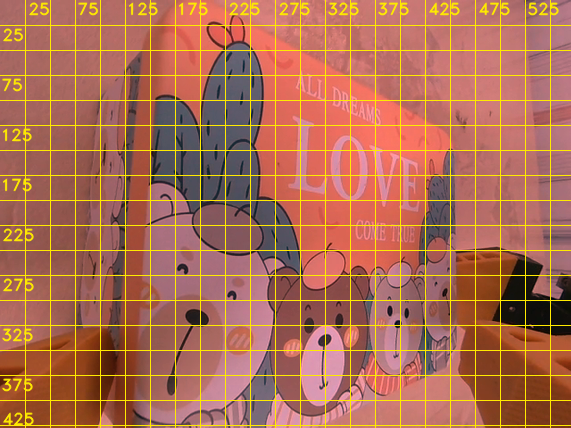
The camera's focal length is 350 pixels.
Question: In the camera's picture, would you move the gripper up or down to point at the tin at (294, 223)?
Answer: Up.

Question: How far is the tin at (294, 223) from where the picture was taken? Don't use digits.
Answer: One hundred eleven millimetres.

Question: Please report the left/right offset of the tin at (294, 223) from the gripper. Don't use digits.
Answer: Right by three millimetres.

